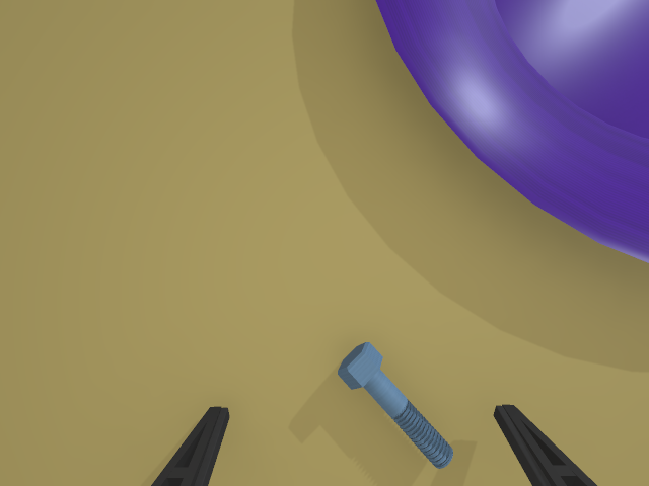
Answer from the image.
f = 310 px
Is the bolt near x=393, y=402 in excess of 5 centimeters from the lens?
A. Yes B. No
A
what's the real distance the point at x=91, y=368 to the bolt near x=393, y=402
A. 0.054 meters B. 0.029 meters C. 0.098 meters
C
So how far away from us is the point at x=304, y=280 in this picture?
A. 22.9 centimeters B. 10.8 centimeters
B
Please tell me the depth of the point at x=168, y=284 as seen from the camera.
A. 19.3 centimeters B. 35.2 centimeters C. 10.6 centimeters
C
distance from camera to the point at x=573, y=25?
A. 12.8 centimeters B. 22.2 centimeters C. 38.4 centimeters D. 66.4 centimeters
A
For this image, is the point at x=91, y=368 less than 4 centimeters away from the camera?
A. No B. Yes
A
